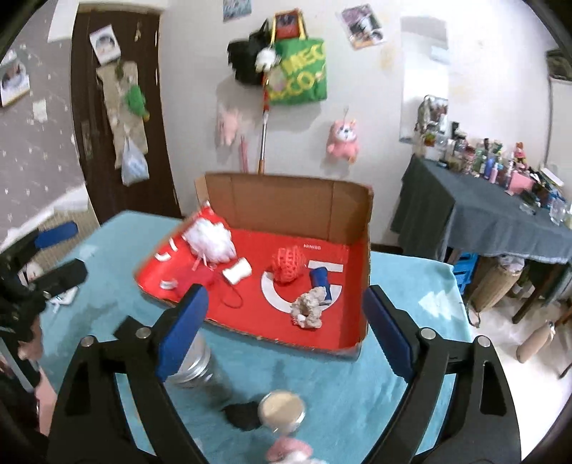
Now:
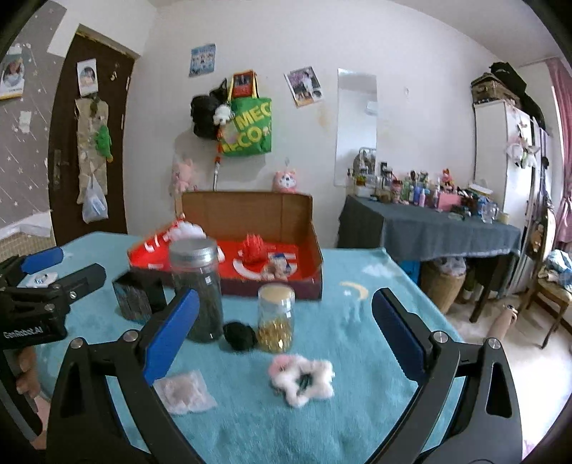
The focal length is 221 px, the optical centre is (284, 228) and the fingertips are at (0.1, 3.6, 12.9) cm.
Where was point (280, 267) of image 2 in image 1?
[313, 310]
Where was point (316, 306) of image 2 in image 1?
[348, 369]
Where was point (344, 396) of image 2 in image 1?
out of view
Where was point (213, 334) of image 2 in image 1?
[218, 397]
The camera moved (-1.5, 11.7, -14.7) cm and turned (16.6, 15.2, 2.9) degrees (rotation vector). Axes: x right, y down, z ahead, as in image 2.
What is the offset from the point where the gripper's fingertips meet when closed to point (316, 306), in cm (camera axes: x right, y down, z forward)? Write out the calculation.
Same point in image 1: (348, 369)
Lens distortion: too large to triangulate
Depth ~ 33.5 cm
Right of the camera ~ 5.2 cm
Down from the camera ~ 12.5 cm
Offset = (right, down, depth) - fingertips = (5.2, 12.5, 33.5) - (0.1, 3.6, 12.9) = (5.1, 8.9, 20.6) cm
Would the fingertips close on that exact spot? no
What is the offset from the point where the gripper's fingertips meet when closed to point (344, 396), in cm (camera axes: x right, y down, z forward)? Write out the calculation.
Same point in image 1: out of view, so can't triangulate
Depth ~ 17.0 cm
Right of the camera ~ 6.1 cm
Down from the camera ~ 17.2 cm
Offset = (right, down, depth) - fingertips = (6.1, 17.2, 17.0) - (0.1, 3.6, 12.9) = (6.0, 13.6, 4.1) cm
Would the fingertips close on that exact spot? no
